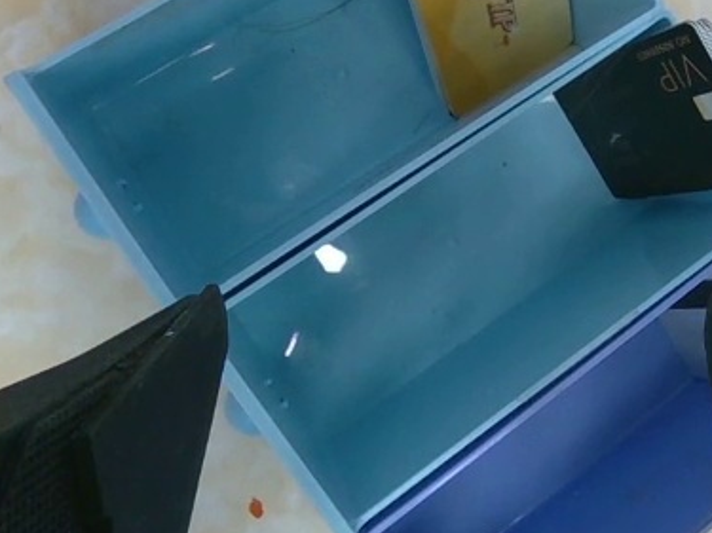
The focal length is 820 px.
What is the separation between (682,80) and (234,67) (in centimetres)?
14.9

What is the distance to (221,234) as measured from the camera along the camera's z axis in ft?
0.955

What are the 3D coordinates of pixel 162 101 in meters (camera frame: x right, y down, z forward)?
(-0.064, -0.056, 0.283)

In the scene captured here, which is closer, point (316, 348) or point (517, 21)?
point (517, 21)

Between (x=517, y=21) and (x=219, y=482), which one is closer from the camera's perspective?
(x=517, y=21)

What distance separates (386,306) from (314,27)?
0.103 metres

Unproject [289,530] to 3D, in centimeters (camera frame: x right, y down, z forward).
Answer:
(-2.3, 9.5, 31.1)

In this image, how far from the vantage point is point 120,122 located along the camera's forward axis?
0.924 ft

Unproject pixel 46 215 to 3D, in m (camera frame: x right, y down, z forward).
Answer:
(-0.101, -0.018, 0.286)

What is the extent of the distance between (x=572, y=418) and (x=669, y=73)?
0.144 metres

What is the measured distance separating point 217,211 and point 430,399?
9.7cm

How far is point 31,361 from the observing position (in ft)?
0.956

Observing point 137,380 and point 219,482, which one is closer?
point 137,380

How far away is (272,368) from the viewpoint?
30.0cm

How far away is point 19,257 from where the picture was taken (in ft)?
0.940

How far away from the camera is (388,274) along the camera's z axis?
301 millimetres

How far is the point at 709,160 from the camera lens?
0.245 meters

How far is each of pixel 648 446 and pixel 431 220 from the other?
0.120 meters

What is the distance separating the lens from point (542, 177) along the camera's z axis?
1.000 ft

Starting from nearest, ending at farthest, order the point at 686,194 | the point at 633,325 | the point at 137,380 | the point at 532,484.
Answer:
the point at 137,380 < the point at 633,325 < the point at 686,194 < the point at 532,484

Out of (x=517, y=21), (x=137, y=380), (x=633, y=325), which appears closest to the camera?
(x=137, y=380)

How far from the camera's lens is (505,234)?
306 mm

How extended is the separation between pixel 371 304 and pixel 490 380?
0.061 m
